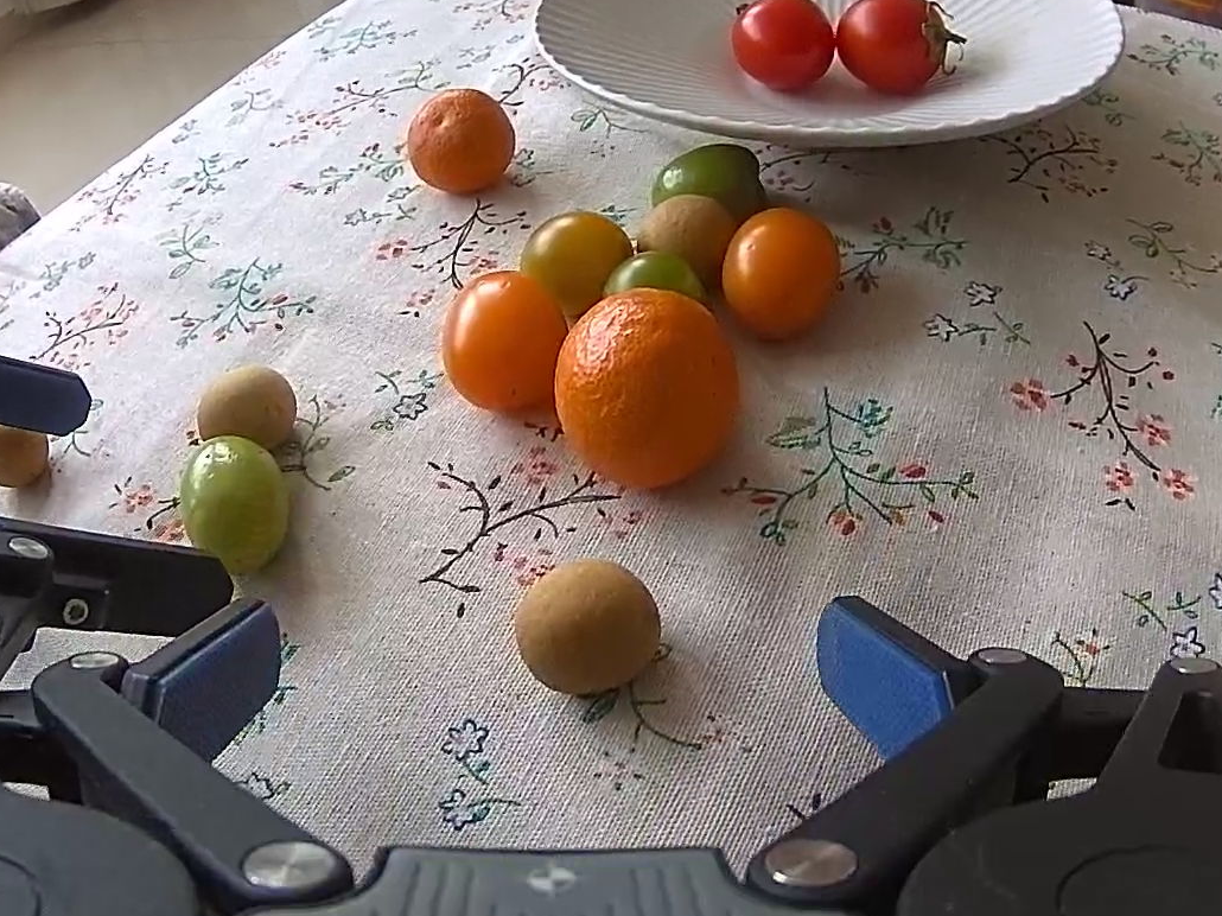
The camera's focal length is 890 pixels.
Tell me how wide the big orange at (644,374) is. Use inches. 1.5 in
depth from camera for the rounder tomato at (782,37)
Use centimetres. 27.4 cm
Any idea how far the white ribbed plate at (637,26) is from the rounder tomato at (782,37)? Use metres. 0.058 m
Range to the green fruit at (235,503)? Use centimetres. 19.0 cm
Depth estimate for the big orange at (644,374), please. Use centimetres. 17.5 cm
